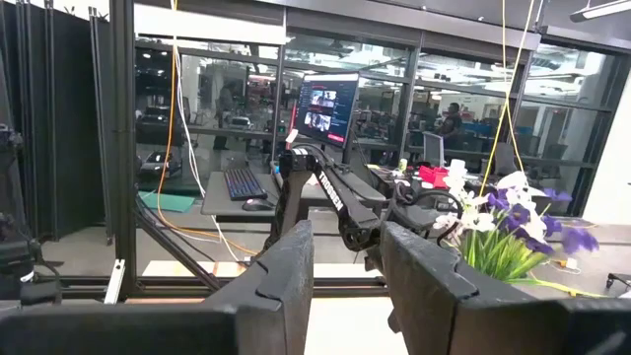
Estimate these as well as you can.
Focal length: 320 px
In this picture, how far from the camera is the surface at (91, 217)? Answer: Around 105.7in
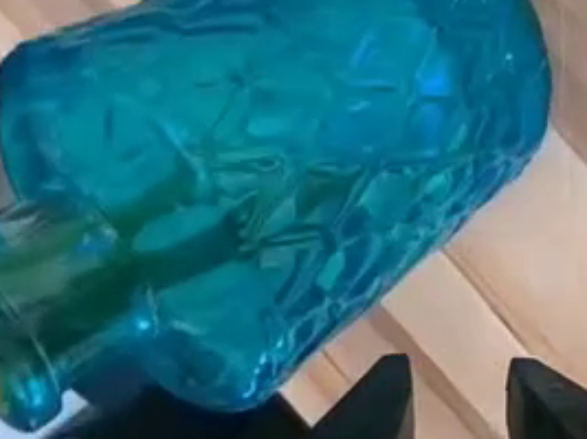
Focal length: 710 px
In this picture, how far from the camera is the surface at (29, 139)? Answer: Around 4.1in
